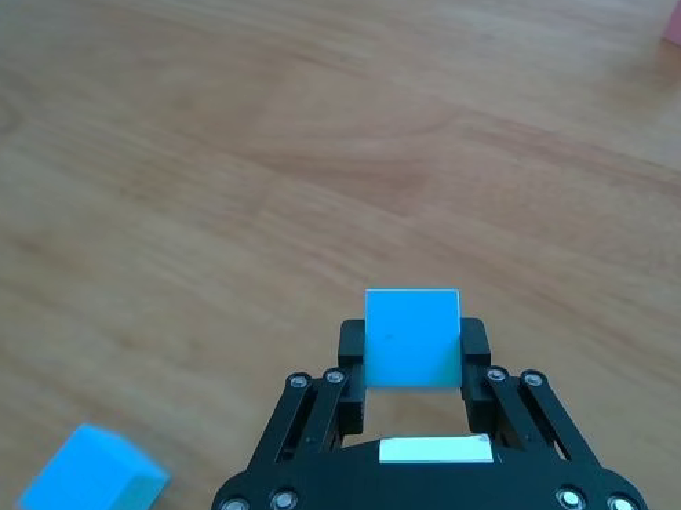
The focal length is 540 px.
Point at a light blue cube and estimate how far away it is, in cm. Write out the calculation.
Pixel: (414, 325)
Edge pixels: (412, 290), (412, 388)
Size in pixels = 388 - 290 = 98 px
Physical size ~ 2.9 cm
Depth = focal length * physical size / size in pixels = 540 * 2.9 / 98 = 16.0 cm
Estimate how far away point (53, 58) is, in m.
0.350
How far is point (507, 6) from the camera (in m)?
0.336
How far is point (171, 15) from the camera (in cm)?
36.1
